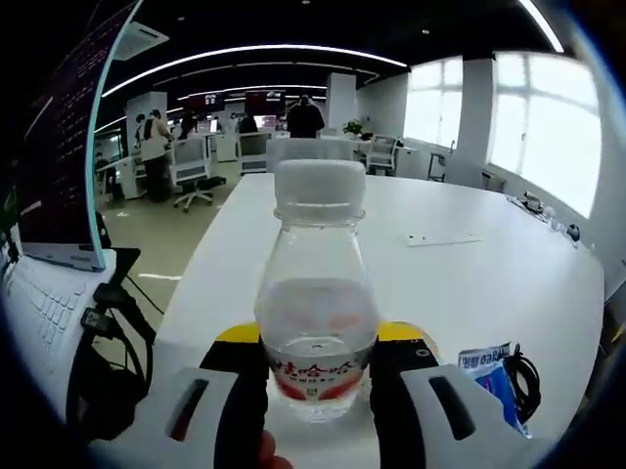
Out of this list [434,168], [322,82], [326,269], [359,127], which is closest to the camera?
[326,269]

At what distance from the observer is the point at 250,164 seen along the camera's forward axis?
213.1 cm

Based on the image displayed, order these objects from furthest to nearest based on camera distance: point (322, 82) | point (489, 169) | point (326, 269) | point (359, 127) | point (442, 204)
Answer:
point (322, 82) > point (359, 127) > point (489, 169) > point (442, 204) > point (326, 269)

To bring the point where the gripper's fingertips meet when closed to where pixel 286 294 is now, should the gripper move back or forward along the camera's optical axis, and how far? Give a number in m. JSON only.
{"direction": "back", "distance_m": 0.053}

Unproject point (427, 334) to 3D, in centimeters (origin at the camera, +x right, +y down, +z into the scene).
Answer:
(14.6, 13.8, 22.5)

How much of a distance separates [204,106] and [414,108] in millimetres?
3968

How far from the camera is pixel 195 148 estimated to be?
2.081 metres

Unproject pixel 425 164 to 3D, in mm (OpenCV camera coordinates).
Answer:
(1890, -1201, 3174)

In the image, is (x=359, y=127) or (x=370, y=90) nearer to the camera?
(x=359, y=127)

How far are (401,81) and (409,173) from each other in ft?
8.560

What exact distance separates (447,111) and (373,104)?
2978 millimetres

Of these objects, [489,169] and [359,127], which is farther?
[359,127]

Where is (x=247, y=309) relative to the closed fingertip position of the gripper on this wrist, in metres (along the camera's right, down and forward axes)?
(-0.095, 0.054, 0.132)

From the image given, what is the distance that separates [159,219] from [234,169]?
235.2 centimetres

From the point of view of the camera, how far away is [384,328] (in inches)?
3.52

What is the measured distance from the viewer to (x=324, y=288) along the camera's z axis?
0.070 meters

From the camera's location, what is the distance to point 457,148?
250.5 cm

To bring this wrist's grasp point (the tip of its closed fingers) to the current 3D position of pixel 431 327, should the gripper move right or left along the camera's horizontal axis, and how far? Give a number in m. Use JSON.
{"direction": "right", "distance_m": 0.160}

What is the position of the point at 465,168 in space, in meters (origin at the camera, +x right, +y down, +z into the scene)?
(1.185, -0.519, 1.314)

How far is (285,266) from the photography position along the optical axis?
2.77 inches

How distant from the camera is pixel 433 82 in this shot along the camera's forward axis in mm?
2668

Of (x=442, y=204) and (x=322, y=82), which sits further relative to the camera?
(x=322, y=82)

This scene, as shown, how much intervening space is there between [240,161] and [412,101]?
3765mm

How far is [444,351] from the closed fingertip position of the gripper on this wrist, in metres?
0.210

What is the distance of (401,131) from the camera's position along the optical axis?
4027mm

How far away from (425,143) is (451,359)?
4015mm

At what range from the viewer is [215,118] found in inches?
109.04
